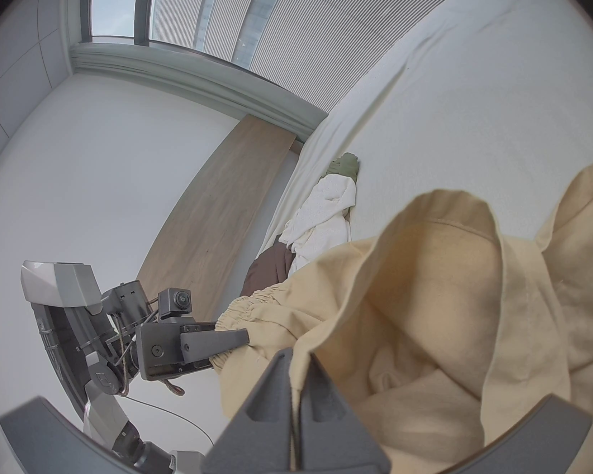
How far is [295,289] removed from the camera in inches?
6.41

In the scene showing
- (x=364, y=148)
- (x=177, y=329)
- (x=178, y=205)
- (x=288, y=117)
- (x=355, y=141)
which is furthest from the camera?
(x=288, y=117)

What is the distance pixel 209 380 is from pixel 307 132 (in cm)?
152.4

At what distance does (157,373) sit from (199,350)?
0.046 metres

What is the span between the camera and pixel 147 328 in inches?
4.69

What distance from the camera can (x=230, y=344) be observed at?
12.4 centimetres

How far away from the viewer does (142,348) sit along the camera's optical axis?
0.350ft

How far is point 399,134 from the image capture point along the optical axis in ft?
0.879

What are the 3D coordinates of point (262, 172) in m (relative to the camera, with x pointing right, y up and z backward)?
(-0.198, 0.376, -1.055)

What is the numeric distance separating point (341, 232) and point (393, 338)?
6.99 inches

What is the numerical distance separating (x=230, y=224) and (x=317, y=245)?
0.704 meters

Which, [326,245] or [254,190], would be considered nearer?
[326,245]

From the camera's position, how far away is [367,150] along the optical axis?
0.351 metres

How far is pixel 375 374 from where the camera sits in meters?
0.111

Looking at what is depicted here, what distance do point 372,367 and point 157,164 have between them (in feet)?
4.149

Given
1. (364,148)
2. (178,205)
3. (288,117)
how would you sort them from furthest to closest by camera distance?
(288,117) > (178,205) > (364,148)

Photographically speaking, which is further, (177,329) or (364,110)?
(364,110)

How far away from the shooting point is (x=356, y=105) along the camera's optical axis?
0.573 m

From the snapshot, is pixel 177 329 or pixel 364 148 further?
pixel 364 148

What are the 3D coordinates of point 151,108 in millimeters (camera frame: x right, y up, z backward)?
(-1002, 926, -950)

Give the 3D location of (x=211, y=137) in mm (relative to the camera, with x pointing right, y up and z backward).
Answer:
(-557, 667, -1092)

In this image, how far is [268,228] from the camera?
3.118 feet

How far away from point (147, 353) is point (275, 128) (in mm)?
1397
